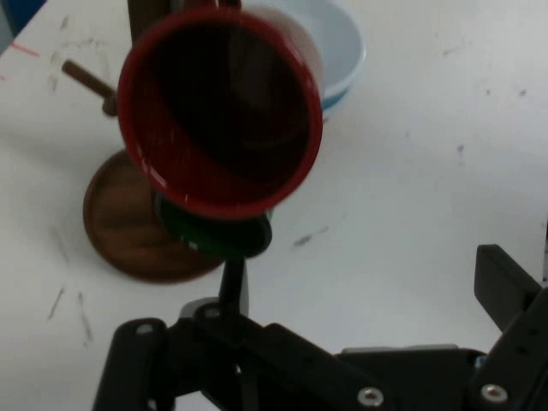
Prompt: If I'm looking through this camera, how far away is point (14, 145)? Round it.
Response: 19 inches

Prompt: Estimate the camera's range to point (409, 213). Round it.
Response: 21 inches

Prompt: Estimate how far from the lens point (62, 218) is. Round it.
Response: 18 inches

